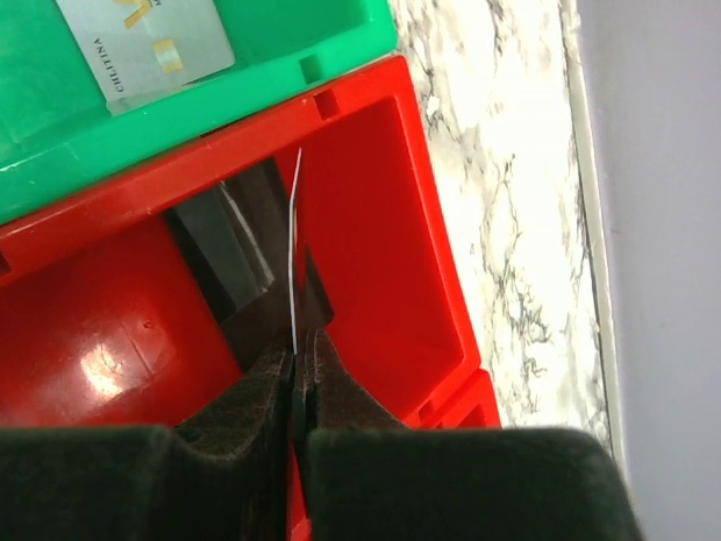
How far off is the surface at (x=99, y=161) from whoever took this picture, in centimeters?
10.1cm
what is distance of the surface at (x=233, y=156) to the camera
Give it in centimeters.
11.9cm
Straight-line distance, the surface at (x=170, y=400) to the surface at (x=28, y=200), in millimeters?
122mm
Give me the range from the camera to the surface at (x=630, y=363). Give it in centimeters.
48.9cm
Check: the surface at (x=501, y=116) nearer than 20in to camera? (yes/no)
yes
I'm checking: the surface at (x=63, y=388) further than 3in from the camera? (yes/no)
yes
